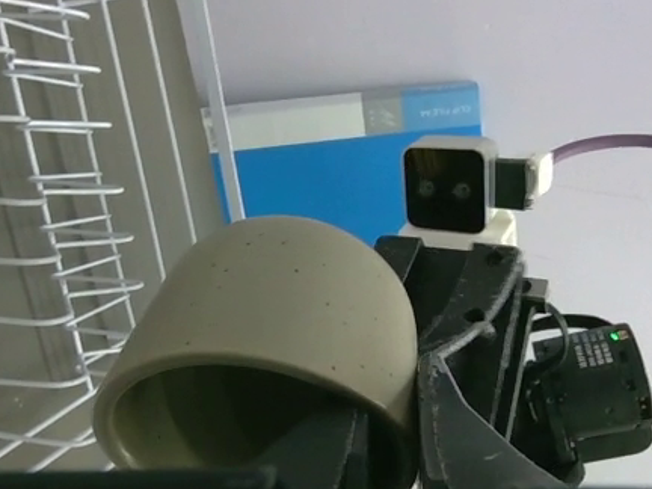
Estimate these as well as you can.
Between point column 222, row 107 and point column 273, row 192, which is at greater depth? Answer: Point column 273, row 192
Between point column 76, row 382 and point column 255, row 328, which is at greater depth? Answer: Point column 76, row 382
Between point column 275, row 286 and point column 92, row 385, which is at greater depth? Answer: Point column 92, row 385
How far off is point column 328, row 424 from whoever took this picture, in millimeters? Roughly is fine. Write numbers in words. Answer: Ninety-five millimetres
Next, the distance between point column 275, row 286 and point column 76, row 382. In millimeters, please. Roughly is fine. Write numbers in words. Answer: Three hundred forty millimetres
